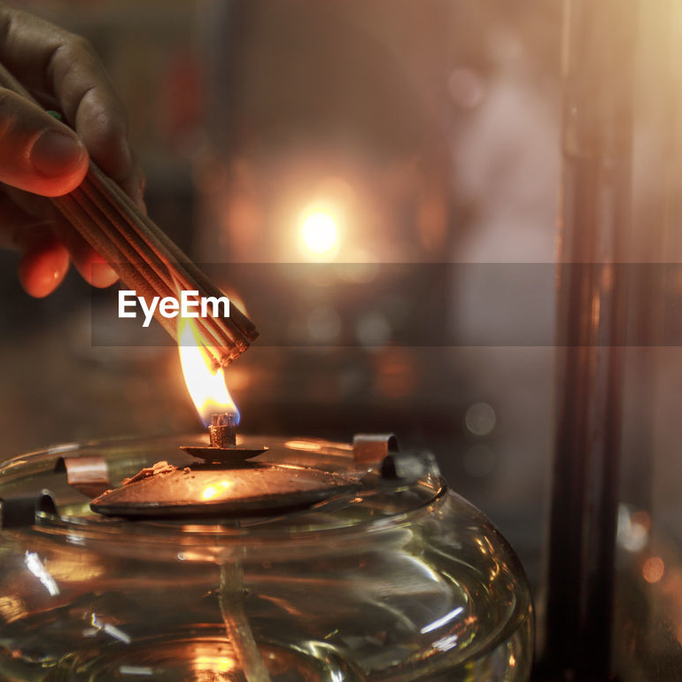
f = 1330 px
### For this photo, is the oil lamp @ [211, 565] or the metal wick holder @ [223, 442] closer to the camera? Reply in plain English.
Between the oil lamp @ [211, 565] and the metal wick holder @ [223, 442], the one more in the foreground is the oil lamp.

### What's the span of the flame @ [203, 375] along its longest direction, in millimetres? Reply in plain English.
Measured along its longest side, the flame @ [203, 375] is about 39 millimetres.

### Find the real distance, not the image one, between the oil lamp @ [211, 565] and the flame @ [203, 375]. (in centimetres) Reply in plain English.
As the crow flies, the oil lamp @ [211, 565] to the flame @ [203, 375] is 9.5 centimetres.

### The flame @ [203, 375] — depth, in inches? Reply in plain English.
The depth of the flame @ [203, 375] is 17.5 inches.

